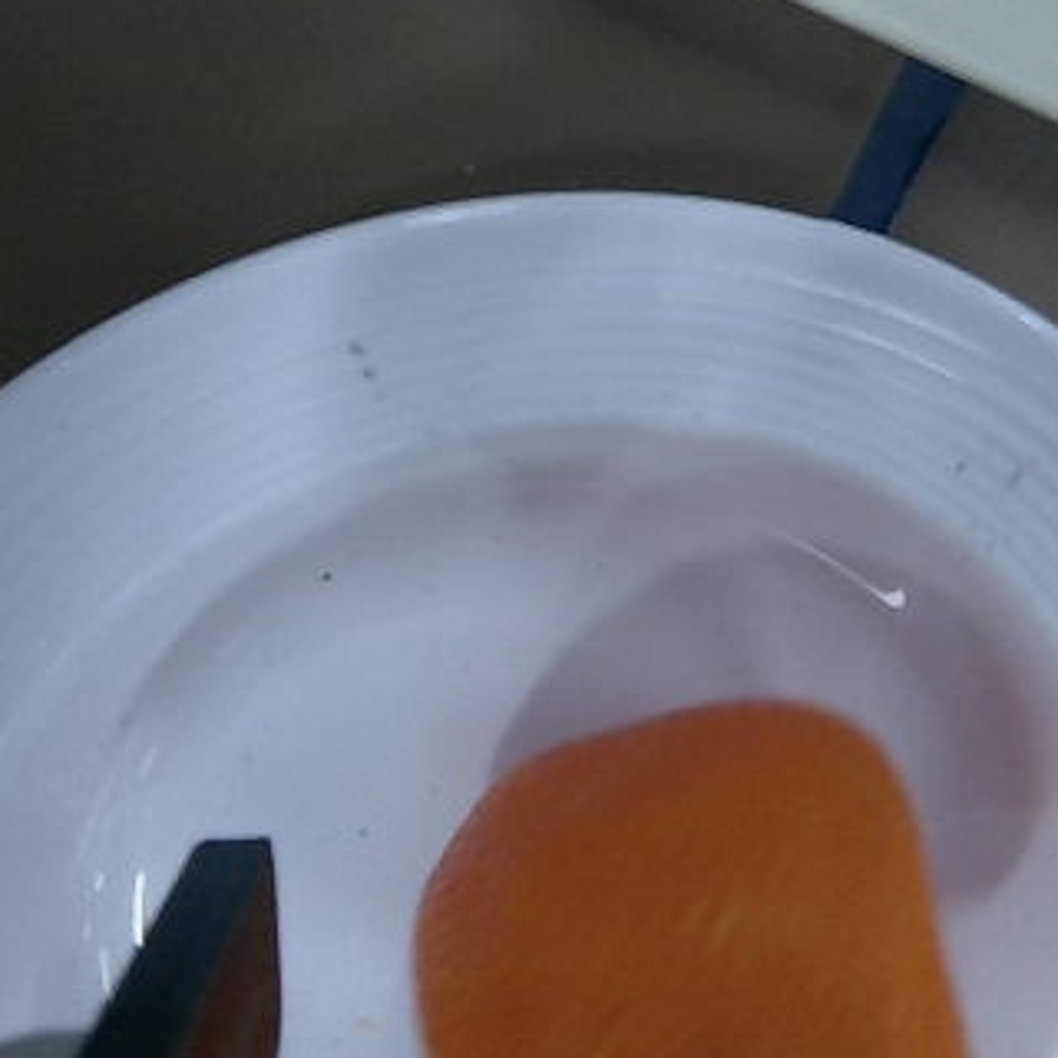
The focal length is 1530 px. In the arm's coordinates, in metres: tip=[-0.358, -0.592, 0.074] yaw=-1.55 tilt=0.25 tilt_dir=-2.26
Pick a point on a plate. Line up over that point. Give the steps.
Plate: pixel (421, 497)
Spot straight below the gripper: (613, 617)
Gap right in the image ≈ -0.027 m
Gap up in the image ≈ 0.026 m
Image right, in the arm's axes = (cos(yaw), sin(yaw)) = (cos(-1.55), sin(-1.55)) = (0.021, -1.000)
Image up, in the arm's axes = (-sin(yaw), cos(yaw)) = (1.000, 0.021)
Move = gap right · image right + gap up · image up = -0.027 · (0.021, -1.000) + 0.026 · (1.000, 0.021) = (0.025, 0.028) m
Goal = tip + move = (-0.358, -0.592) + (0.025, 0.028) = (-0.333, -0.564) m
Length of the move = √(0.025² + 0.028²) = 0.038 m
Lined up to begin with (within 0.02 m)? 0.038 ≥ 0.02, so no
